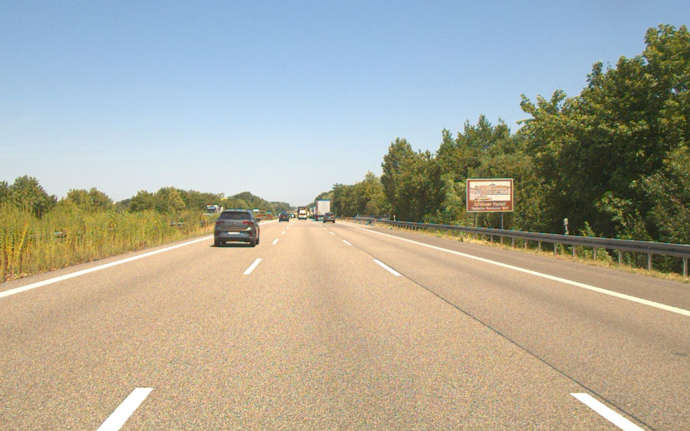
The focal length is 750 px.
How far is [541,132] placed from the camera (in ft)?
133

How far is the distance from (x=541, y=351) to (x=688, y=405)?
7.82ft

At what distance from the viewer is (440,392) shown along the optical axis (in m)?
6.45

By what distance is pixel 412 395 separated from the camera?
6.32 m

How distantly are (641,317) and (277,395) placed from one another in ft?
23.6

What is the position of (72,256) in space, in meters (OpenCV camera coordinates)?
(-7.62, 1.08, 20.69)

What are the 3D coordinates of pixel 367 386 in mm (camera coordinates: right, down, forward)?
(198, 1434, 6597)

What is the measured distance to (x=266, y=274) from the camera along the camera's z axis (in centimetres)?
1801

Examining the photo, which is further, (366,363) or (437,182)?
(437,182)

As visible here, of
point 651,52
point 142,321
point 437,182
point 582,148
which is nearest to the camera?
point 142,321

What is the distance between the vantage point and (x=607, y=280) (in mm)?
17666

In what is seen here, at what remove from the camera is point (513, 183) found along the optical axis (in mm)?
52281

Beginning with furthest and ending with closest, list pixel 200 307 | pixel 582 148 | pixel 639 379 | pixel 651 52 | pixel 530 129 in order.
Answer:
pixel 530 129
pixel 582 148
pixel 651 52
pixel 200 307
pixel 639 379

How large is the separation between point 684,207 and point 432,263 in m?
12.0

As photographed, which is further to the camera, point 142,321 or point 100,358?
point 142,321

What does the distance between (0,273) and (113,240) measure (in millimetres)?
12992

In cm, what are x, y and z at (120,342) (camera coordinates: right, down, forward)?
(-257, 139, 849)

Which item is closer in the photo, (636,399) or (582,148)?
(636,399)

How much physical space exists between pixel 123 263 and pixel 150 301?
9.55 m

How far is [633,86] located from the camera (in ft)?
105

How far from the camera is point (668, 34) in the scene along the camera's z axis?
3179cm

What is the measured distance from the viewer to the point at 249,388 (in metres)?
6.45

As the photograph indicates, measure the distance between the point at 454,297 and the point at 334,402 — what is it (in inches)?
306
